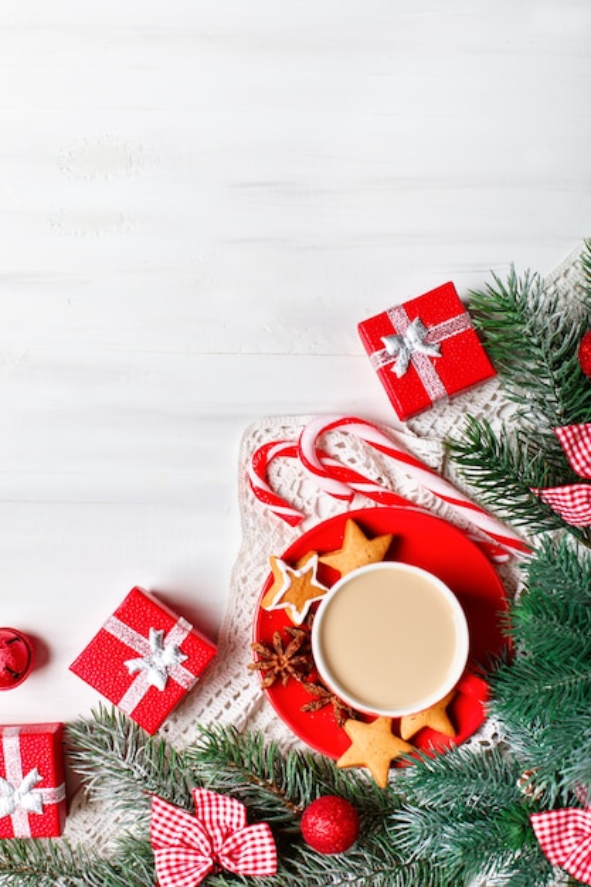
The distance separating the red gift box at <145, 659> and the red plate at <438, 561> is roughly 176 mm.
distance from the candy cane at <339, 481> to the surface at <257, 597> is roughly 83 mm
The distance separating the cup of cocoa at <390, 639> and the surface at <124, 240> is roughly 283 mm.
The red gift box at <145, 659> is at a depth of 791 mm.
